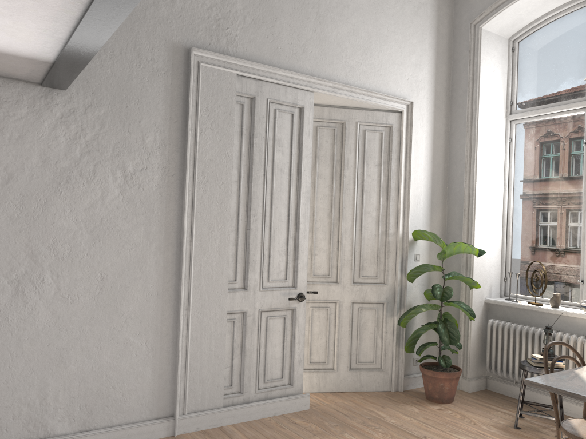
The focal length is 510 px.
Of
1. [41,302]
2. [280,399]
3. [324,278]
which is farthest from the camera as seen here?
[324,278]

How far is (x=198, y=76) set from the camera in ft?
12.8

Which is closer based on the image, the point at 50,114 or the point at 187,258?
the point at 50,114

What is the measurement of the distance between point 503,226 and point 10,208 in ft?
15.1

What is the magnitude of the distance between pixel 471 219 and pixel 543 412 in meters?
1.91

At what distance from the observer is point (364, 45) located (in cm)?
483

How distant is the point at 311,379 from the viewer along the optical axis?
194 inches

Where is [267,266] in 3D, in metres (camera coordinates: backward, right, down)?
(-4.31, -0.22, 0.36)

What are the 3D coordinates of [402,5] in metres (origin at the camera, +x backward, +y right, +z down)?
(-5.10, 1.10, -2.20)

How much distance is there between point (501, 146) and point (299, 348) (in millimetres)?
3044

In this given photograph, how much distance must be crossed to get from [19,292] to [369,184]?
3.22m

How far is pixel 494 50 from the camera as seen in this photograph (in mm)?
5330

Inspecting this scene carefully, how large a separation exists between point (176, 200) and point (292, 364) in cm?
177

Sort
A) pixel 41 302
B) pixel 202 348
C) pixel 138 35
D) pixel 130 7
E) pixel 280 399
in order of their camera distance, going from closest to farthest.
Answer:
pixel 130 7 < pixel 41 302 < pixel 138 35 < pixel 202 348 < pixel 280 399

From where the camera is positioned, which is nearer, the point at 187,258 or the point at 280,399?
the point at 187,258

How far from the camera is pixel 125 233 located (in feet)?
11.9

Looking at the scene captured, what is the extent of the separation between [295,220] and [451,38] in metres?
2.82

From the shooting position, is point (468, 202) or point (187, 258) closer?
point (187, 258)

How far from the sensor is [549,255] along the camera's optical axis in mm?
5045

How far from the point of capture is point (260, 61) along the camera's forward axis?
4.21 meters

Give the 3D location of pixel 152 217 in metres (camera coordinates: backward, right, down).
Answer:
(-3.72, -1.03, -0.05)

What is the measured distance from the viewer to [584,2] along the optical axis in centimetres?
483

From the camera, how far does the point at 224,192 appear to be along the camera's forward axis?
13.2 feet
